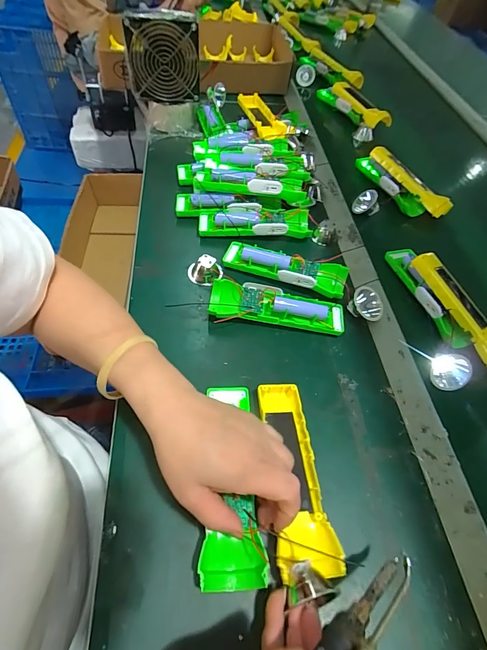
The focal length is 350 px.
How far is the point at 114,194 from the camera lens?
2.585 ft

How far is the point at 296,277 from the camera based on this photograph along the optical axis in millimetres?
439

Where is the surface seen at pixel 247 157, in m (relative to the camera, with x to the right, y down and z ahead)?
(0.006, -0.259, 0.525)

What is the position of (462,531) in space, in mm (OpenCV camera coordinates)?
(197, 186, 315)

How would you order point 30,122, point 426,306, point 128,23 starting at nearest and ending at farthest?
point 426,306
point 128,23
point 30,122

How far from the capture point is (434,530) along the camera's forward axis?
12.36 inches

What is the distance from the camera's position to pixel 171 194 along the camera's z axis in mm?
578

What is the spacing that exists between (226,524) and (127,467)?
116 millimetres

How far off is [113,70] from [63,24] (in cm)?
49.7

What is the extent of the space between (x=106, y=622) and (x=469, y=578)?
0.967ft

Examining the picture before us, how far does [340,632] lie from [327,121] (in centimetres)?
90.3

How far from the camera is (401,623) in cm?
27.8

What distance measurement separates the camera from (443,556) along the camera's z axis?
11.97 inches

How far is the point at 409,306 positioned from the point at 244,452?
0.354 metres

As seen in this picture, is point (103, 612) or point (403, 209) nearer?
point (103, 612)

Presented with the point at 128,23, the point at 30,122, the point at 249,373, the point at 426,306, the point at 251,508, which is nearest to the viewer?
the point at 251,508

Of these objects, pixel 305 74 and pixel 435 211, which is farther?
pixel 305 74

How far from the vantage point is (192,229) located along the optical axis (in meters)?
0.518

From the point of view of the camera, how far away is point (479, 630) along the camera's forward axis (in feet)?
0.917

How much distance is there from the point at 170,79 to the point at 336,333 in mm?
535

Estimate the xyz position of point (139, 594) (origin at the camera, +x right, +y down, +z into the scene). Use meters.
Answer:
(-0.080, 0.208, 0.272)

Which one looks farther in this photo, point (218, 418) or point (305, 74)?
point (305, 74)

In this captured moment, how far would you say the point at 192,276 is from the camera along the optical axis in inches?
18.32
